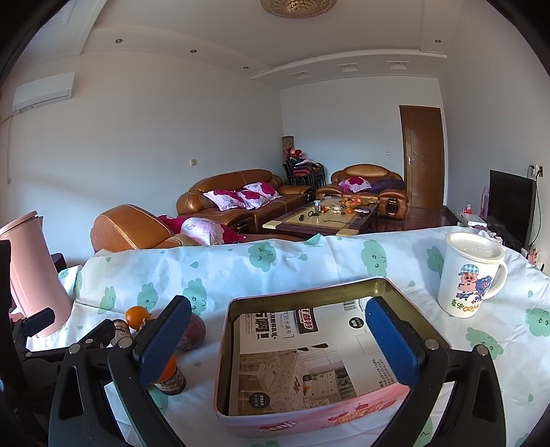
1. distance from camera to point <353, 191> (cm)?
Point <353, 191> has a depth from the camera of 329.9 cm.
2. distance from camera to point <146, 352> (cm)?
Point <146, 352> has a depth from the camera of 6.1 cm.
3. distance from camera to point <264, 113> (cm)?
Point <264, 113> has a depth from the camera of 386.0 cm.
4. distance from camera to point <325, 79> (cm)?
Point <325, 79> has a depth from the camera of 359.2 cm.
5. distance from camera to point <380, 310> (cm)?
Point <380, 310> has a depth from the camera of 8.8 cm.
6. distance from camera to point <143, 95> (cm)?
Point <143, 95> has a depth from the camera of 179.1 cm.
